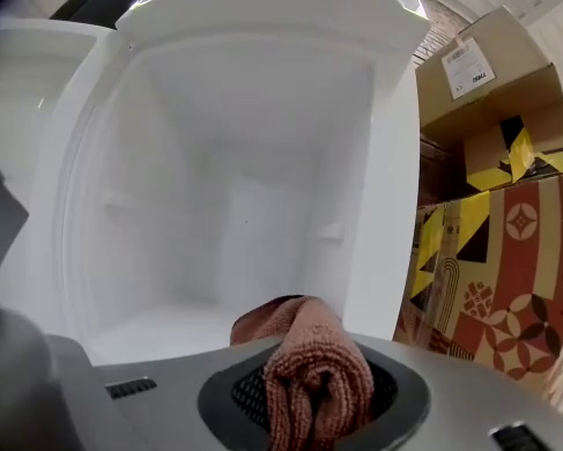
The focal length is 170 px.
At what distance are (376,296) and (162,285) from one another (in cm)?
32.0

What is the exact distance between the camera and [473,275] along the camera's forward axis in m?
0.123

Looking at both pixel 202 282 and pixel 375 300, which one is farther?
pixel 202 282

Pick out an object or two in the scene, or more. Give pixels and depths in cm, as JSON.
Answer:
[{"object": "cloth", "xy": [316, 382], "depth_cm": 5.1}]

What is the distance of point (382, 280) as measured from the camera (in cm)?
8.9

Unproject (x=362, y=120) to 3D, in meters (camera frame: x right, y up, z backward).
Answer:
(0.056, 0.079, -0.110)

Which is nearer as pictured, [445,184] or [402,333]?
[402,333]

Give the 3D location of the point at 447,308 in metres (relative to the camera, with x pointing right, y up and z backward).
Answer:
(0.218, -0.110, -0.152)

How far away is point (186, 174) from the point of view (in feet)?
0.854

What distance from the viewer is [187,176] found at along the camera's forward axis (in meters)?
0.262

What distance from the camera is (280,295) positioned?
10.08 inches

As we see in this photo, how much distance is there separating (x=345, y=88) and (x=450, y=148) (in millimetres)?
450

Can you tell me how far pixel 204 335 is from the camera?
26.6 centimetres

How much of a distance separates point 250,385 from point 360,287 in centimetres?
7.5

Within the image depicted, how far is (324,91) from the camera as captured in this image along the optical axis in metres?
0.151

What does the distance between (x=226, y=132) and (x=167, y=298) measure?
28.8cm

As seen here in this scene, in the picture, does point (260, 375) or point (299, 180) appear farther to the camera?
point (299, 180)

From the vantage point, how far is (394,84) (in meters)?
0.095
